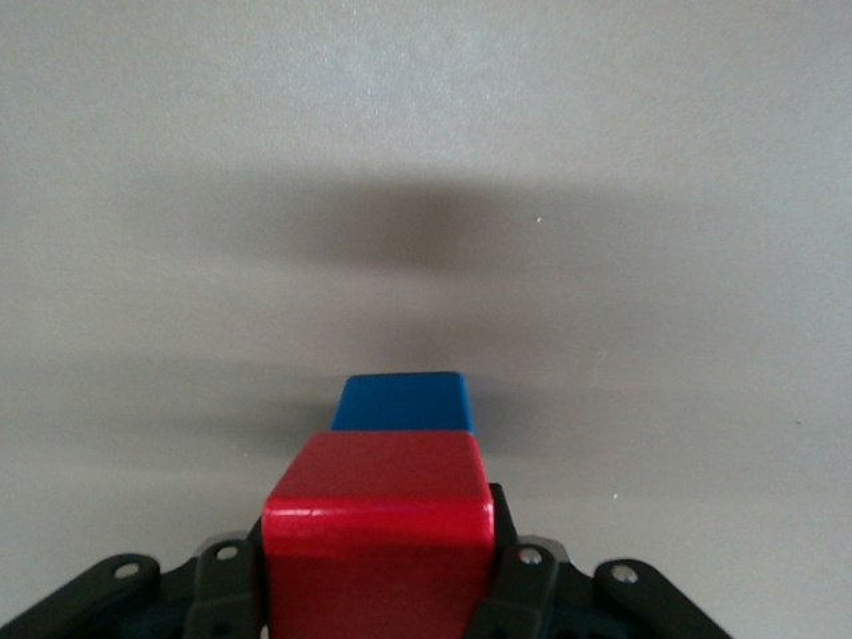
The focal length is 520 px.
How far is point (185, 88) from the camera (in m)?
0.180
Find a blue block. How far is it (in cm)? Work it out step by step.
Location: (402, 404)
Endpoints: (340, 400), (469, 402)
Apparent size = sqrt((469 - 340)^2 + (402 - 400)^2) = 129 px
True size: about 4.9 cm
Distance = focal length * true size / apparent size = 520 * 4.9 / 129 = 19.8 cm
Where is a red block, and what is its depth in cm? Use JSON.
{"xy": [380, 534], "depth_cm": 11.7}
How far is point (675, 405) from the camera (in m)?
0.222
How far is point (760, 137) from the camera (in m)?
0.188
